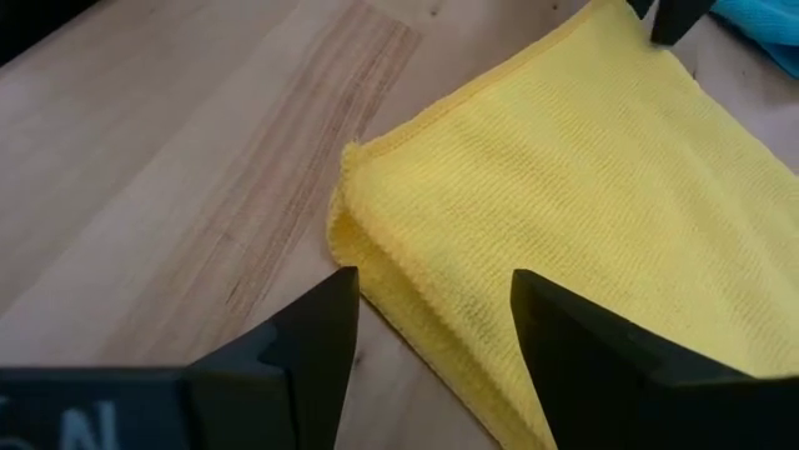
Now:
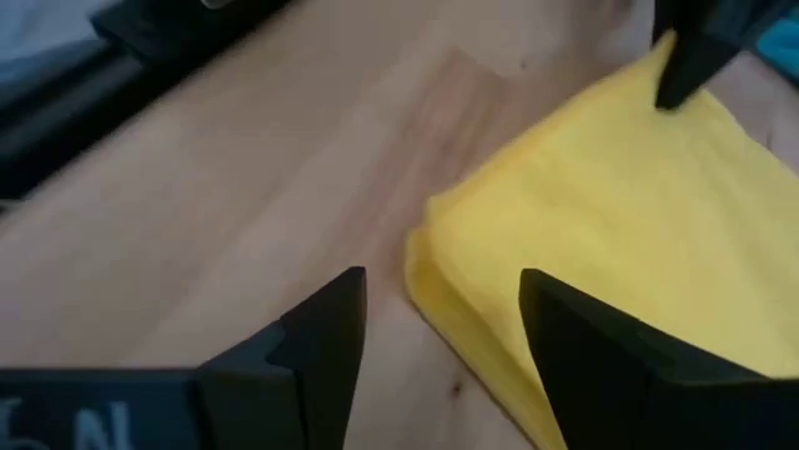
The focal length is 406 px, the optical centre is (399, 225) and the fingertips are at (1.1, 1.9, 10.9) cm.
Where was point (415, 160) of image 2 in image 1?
[312, 113]
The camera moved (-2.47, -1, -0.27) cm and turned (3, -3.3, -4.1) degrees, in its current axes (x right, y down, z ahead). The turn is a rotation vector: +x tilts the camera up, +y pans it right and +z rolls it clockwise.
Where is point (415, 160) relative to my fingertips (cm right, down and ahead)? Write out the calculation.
Same point in image 1: (312, 113)
Lens distortion: small
With the camera's turn undone = (312, 113) rotated by (-3, 3.3, 4.1) degrees = (344, 132)
Shift in x = 344 - 415 = -71 px
Pixels from centre = 344 - 399 = -55 px
Depth = (focal length * move right - pixels from centre * move ahead) / shift = (406 * (-2.47) - (-55) * (-0.27)) / (-71) = (-1002.82 - 14.85) / (-71) = -1017.67 / (-71) = 14.3 cm
Right of the camera = (x - centre x) * depth / focal length = (415 - 399) * 14.3 / 406 = 0.6 cm
Down from the camera = (y - centre y) * depth / focal length = (160 - 225) * 14.3 / 406 = -2.3 cm
Offset = (right, down, depth) - fingertips = (0.6, -2.3, 14.3) - (1.1, 1.9, 10.9) = (-0.5, -4.2, 3.4) cm
Between the fingers? no
